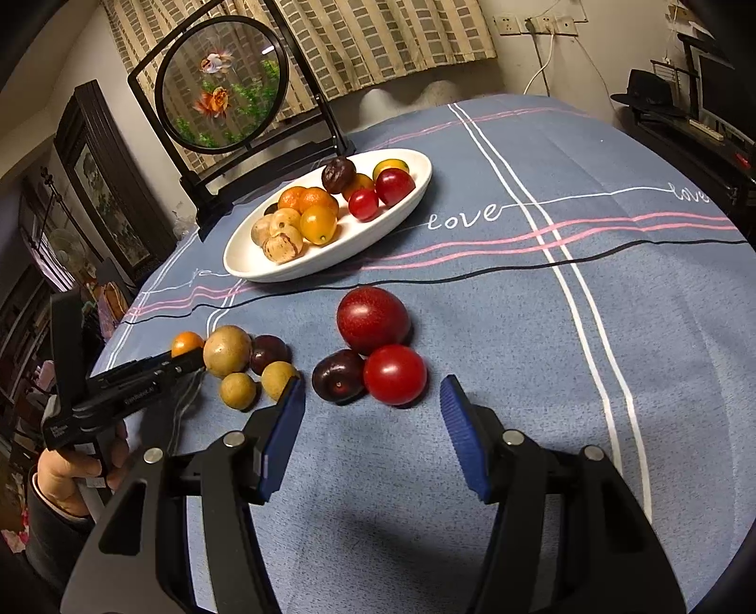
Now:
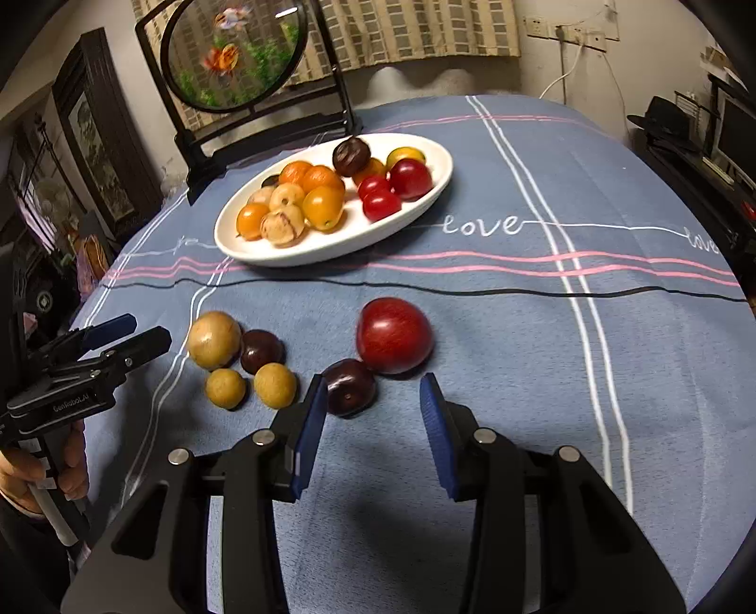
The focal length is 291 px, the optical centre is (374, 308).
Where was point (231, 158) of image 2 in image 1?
[236, 194]
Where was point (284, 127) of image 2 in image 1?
[281, 159]
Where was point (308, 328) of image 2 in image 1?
[311, 331]
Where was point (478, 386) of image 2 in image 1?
[467, 360]
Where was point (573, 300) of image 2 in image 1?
[556, 268]
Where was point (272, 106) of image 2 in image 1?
[267, 140]
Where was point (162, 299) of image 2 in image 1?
[181, 326]
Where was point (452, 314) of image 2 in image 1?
[439, 300]
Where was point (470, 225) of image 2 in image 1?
[453, 220]
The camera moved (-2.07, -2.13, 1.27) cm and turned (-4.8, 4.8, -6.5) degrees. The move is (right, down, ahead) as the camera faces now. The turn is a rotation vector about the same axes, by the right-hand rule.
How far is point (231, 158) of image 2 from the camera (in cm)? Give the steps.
Match in image 1: (236, 194)
Lens distortion: too large to triangulate
Depth by eye ≈ 47.8 cm
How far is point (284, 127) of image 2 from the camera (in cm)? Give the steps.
Match in image 1: (281, 159)
Lens distortion: too large to triangulate
Depth by eye ≈ 43.7 cm
